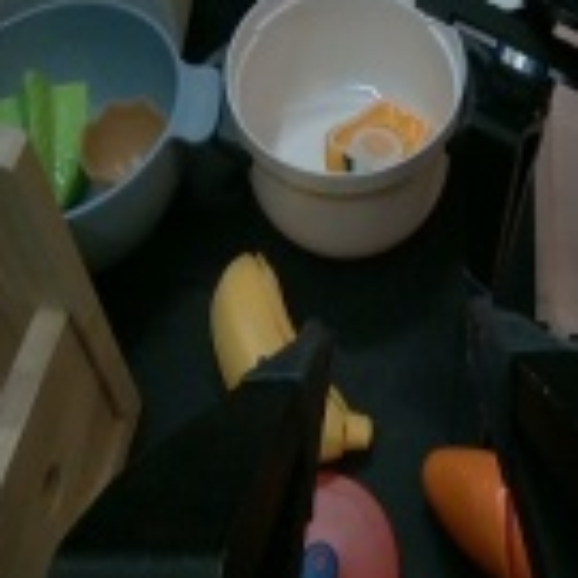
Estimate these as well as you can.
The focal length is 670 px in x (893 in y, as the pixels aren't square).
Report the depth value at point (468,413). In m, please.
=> 0.320 metres
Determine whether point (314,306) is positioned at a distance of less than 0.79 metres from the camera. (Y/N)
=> Y
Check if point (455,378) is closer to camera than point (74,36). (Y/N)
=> Y
